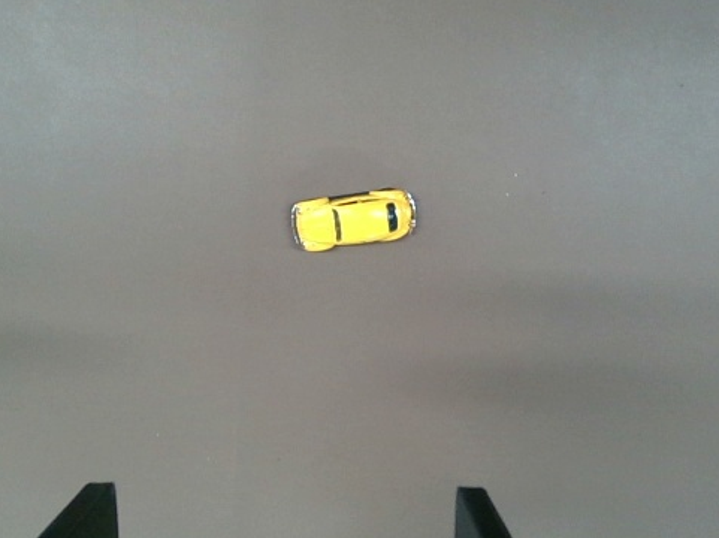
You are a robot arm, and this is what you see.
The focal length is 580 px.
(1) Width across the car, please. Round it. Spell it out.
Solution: Four centimetres.
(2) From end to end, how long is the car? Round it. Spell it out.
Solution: Eleven centimetres.
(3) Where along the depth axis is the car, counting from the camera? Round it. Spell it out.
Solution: Fifty-one centimetres.
